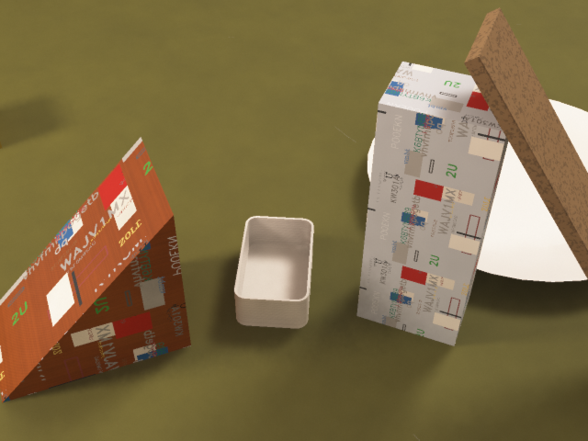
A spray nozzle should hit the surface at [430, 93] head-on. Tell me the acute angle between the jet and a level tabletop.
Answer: 90°
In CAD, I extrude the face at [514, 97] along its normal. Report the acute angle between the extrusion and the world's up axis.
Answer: 53°
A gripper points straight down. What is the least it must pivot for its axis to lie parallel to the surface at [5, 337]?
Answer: 46°
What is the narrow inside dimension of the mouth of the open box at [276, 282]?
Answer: 1.8 inches
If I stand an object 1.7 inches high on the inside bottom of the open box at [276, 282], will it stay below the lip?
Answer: no
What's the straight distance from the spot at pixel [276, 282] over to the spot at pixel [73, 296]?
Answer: 5.5 inches
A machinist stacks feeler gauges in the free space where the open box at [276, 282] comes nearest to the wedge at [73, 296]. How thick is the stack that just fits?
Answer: 1.3 inches
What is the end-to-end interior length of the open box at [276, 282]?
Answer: 2.9 inches
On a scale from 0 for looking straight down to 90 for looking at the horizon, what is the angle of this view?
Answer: 48°
